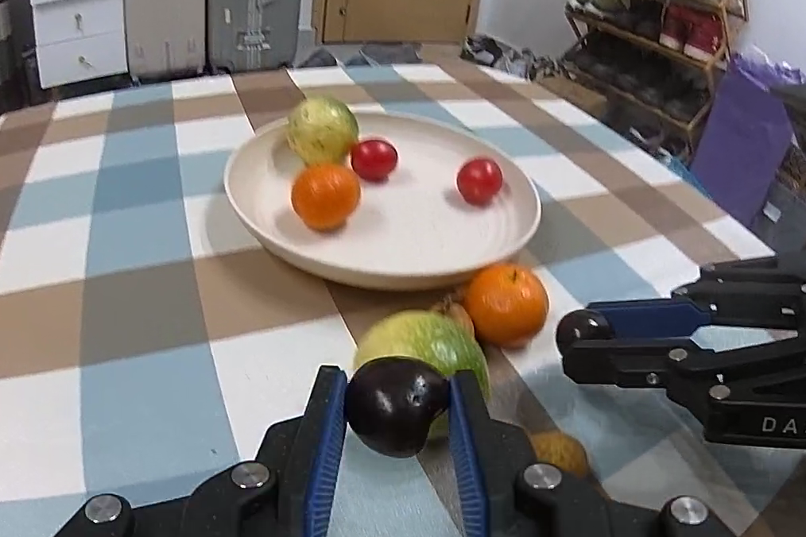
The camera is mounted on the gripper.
(1) Is the orange at 328,189 too wide to fit in the gripper, which opens to 2.7 centimetres?
Options: Yes | No
Solution: Yes
(2) In the displayed image, does the green-yellow fruit at 319,125 lie down or up relative to the plate at 412,233?
Options: down | up
Solution: up
(3) Considering the location of the plate at 412,233, what displacement along the camera's left/right, up/down and forward/back would the orange at 328,189 need to reach it?
Options: right 4.7 centimetres, up 2.3 centimetres, forward 3.0 centimetres | right 4.7 centimetres, down 2.3 centimetres, forward 3.0 centimetres | left 4.7 centimetres, down 2.3 centimetres, forward 3.0 centimetres | left 4.7 centimetres, up 2.3 centimetres, forward 3.0 centimetres
Solution: right 4.7 centimetres, down 2.3 centimetres, forward 3.0 centimetres
